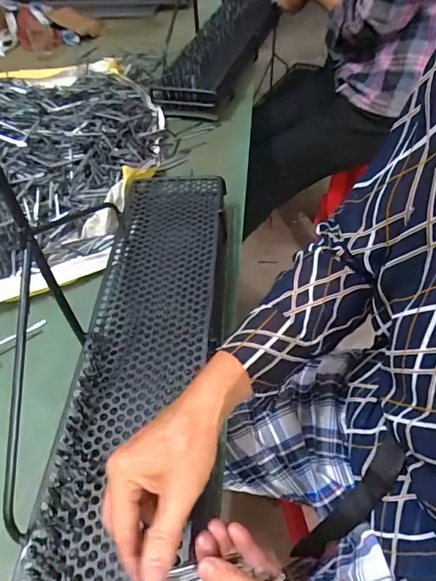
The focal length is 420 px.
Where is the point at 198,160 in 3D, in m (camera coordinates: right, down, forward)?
(-0.040, -0.262, 0.856)

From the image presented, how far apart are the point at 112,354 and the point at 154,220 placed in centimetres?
23.3

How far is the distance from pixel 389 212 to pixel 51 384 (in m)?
0.432

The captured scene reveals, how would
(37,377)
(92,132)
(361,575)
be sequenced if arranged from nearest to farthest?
1. (361,575)
2. (37,377)
3. (92,132)

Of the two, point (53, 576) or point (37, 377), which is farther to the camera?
point (37, 377)

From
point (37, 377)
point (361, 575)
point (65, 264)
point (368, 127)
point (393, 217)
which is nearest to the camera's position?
point (393, 217)

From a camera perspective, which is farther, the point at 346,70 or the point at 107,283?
the point at 346,70

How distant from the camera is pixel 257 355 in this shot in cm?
34.6

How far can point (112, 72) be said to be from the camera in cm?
106.4

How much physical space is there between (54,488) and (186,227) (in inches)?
14.43

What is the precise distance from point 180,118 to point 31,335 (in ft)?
1.964

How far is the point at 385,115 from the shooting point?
95.4 cm

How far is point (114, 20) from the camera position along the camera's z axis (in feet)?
4.559

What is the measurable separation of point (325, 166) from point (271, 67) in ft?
4.655

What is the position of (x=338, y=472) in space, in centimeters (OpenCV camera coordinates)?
(13.8, 20.9, 48.8)

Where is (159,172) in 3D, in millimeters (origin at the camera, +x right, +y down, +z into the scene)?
(-110, -220, 789)

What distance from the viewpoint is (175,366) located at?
18.14 inches

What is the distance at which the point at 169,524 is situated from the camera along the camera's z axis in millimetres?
284

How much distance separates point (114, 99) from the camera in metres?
0.938

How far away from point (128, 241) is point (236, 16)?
2.655ft

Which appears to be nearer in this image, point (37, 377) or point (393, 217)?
point (393, 217)

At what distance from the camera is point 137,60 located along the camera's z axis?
1.204m

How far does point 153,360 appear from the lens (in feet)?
1.534
